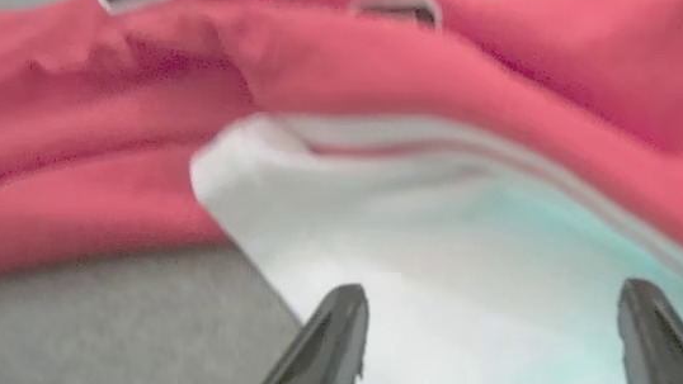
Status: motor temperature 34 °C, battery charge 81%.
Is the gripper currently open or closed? The gripper is open.
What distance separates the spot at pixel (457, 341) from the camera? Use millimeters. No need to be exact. ~131 millimeters
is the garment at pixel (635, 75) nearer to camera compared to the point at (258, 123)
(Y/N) Y
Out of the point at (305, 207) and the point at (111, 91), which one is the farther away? the point at (111, 91)
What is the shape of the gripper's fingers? Narrow and elongated with blunt tips.
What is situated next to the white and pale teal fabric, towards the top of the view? A red fabric item is next to the white and pale teal fabric.
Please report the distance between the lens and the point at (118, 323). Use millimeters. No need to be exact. ~164 millimeters
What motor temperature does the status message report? The reported motor temperature is 34 °C.
